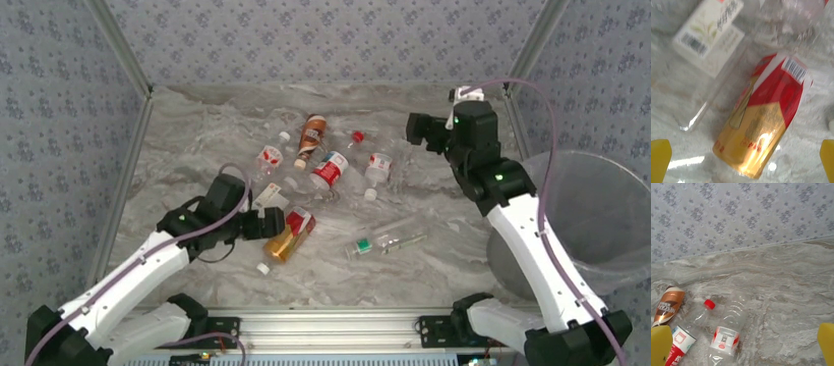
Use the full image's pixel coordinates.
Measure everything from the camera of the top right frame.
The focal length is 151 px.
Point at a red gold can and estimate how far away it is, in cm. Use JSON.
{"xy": [766, 121], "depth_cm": 15.7}
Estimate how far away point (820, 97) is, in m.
0.265
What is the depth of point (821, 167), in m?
0.263
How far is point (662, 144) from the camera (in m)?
0.085
